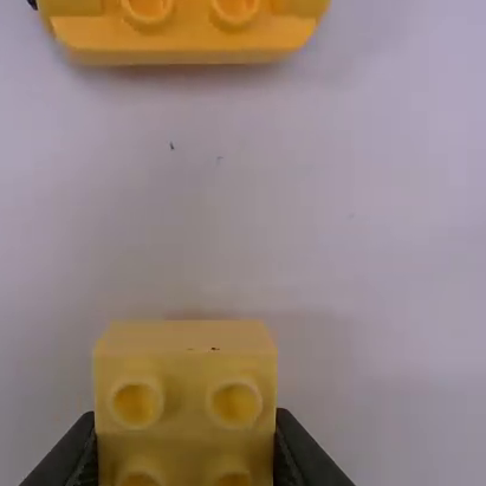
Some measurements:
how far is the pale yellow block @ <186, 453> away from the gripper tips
1.5 cm
